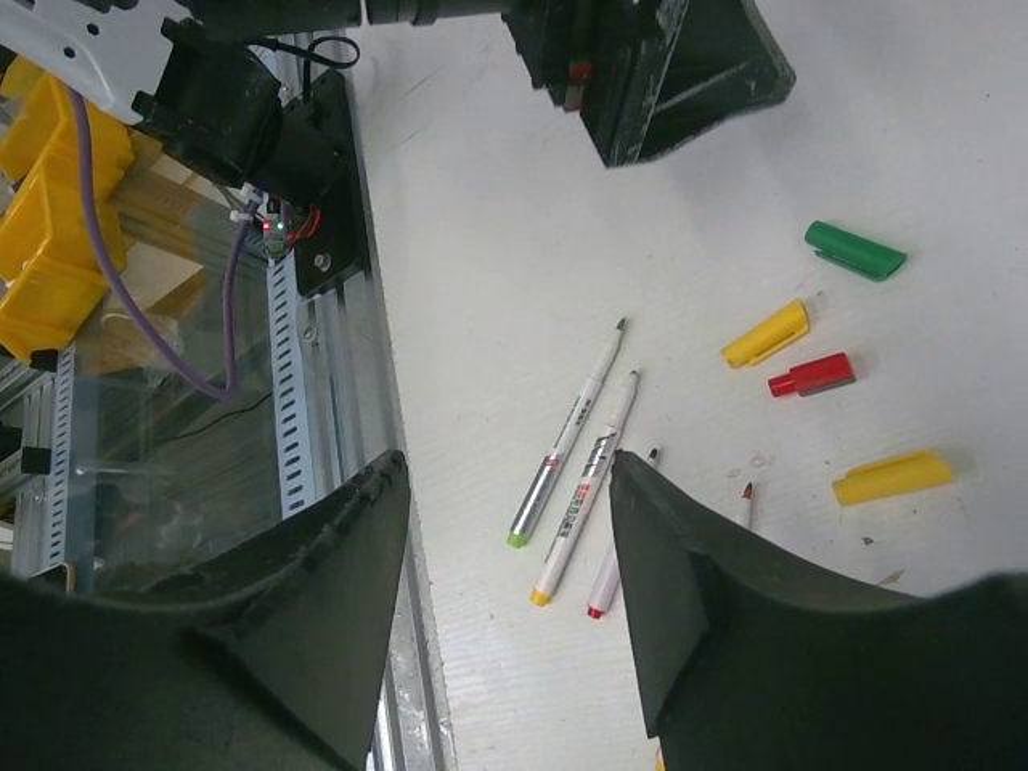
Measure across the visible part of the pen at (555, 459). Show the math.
Actual size ≈ 13.4 cm
Endpoints: (514, 544), (623, 319)
Size in pixels = √((623 − 514)² + (544 − 319)²) = 250 px
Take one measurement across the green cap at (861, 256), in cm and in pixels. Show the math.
Actual size ≈ 4.1 cm
Endpoints: (805, 235), (895, 269)
Size in pixels = √((895 − 805)² + (269 − 235)²) = 96 px
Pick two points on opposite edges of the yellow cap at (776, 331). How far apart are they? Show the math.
Actual size ≈ 4.0 cm
Endpoints: (728, 364), (805, 313)
Size in pixels = √((805 − 728)² + (364 − 313)²) = 92 px
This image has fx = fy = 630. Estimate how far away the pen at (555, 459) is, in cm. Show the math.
Depth = focal length × actual size ÷ size in pixels = 630 × 13.4 ÷ 250 = 33.8 cm
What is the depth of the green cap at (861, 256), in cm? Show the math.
Depth = focal length × actual size ÷ size in pixels = 630 × 4.1 ÷ 96 = 26.9 cm
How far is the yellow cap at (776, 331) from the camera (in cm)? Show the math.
Depth = focal length × actual size ÷ size in pixels = 630 × 4.0 ÷ 92 = 27.4 cm
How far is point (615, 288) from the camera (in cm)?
34.3
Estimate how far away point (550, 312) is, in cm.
36.2
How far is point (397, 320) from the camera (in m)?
0.43
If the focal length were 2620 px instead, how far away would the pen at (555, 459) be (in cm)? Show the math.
Depth = focal length × actual size ÷ size in pixels = 2620 × 13.4 ÷ 250 = 140.4 cm
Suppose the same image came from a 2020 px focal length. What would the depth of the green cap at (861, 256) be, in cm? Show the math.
Depth = focal length × actual size ÷ size in pixels = 2020 × 4.1 ÷ 96 = 86.3 cm
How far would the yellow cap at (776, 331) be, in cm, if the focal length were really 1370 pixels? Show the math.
Depth = focal length × actual size ÷ size in pixels = 1370 × 4.0 ÷ 92 = 59.6 cm
